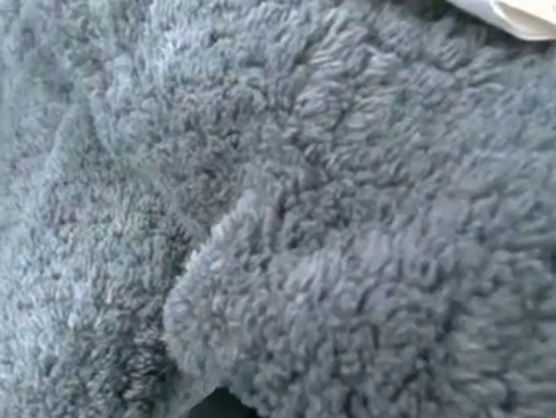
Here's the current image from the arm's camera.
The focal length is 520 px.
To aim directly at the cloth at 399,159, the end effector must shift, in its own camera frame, up.
